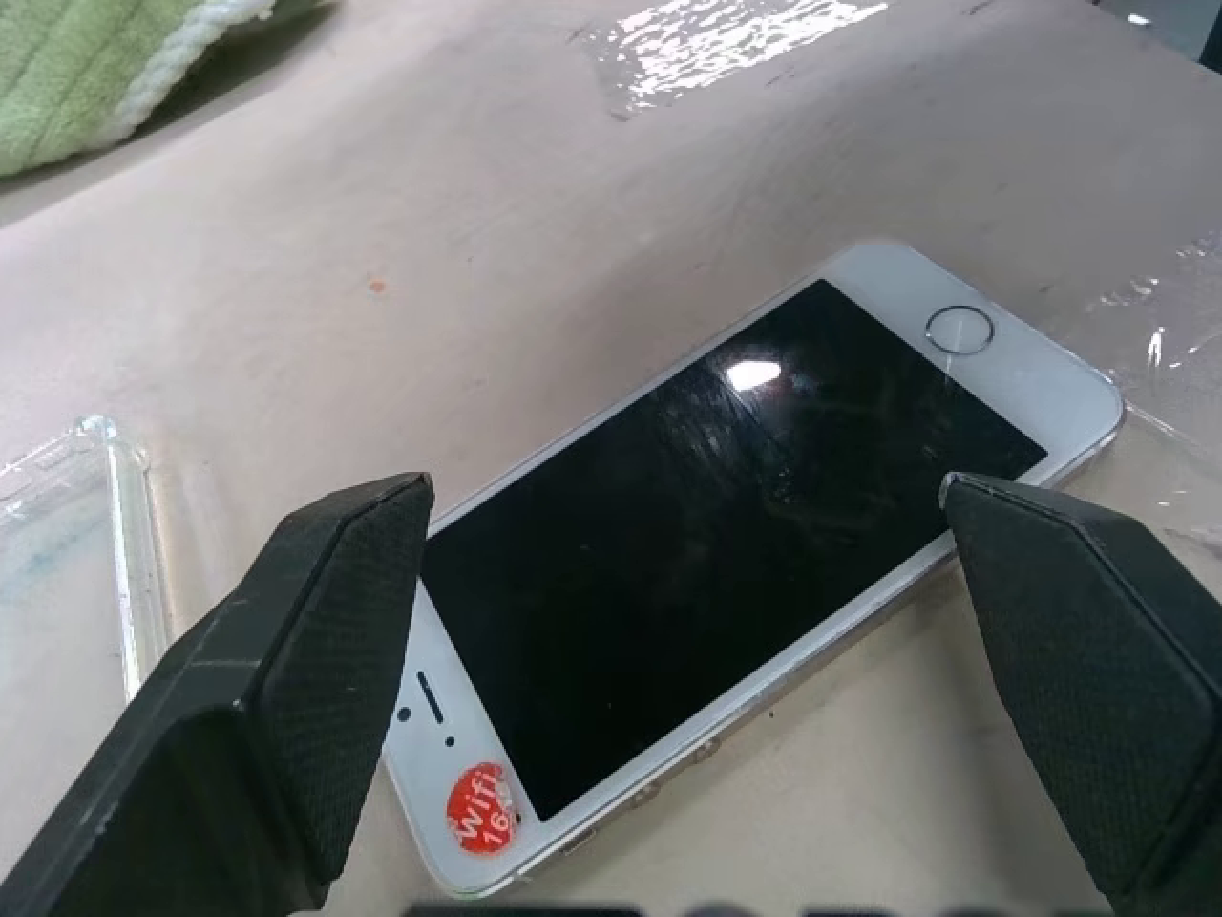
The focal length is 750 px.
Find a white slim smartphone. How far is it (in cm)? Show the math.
Location: (753, 373)
Edges: (390, 763), (1022, 323)
Size in the image = √((1022 - 390)² + (763 - 323)²) = 770 px
True size ≈ 11.9 cm
Distance = focal length · true size / size in the image = 750 · 11.9 / 770 = 11.6 cm
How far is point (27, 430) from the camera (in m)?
0.173
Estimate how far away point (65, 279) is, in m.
0.204
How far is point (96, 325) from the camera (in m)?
0.190
